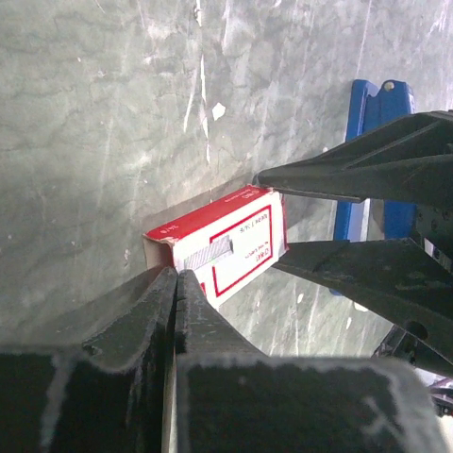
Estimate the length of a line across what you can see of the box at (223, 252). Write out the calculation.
True size ≈ 3.8 cm
Edges: (203, 207), (240, 288)
Size in pixels = √((240 − 203)² + (288 − 207)²) = 89 px
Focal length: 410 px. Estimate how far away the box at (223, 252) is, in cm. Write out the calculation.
Depth = focal length × true size / size in pixels = 410 × 3.8 / 89 = 17.5 cm
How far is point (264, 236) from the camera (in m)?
0.184
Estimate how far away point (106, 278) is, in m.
0.141
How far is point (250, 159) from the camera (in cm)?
19.7
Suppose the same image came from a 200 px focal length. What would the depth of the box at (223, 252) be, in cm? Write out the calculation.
Depth = focal length × true size / size in pixels = 200 × 3.8 / 89 = 8.5 cm
